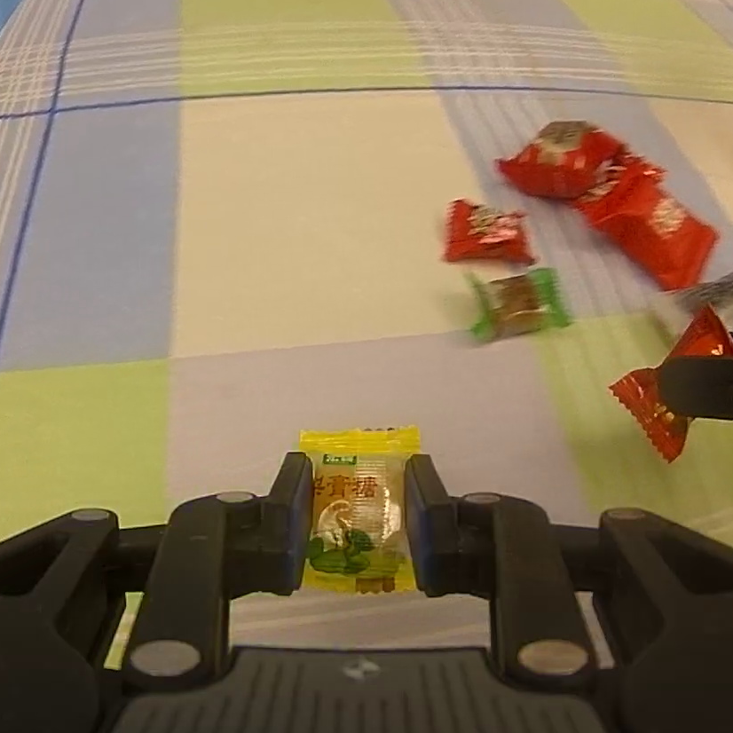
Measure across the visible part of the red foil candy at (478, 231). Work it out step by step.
Physical size: about 3.6 cm
Edge pixels: (446, 230), (525, 233)
Apparent size = sqrt((525 - 446)^2 + (233 - 230)^2) = 79 px
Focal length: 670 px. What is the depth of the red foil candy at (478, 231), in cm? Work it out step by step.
Distance = focal length * physical size / apparent size = 670 * 3.6 / 79 = 30.5 cm
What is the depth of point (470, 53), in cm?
40.7
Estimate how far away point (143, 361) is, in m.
0.25
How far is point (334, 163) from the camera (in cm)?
32.8
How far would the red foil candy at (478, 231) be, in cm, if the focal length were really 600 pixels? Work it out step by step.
Distance = focal length * physical size / apparent size = 600 * 3.6 / 79 = 27.3 cm
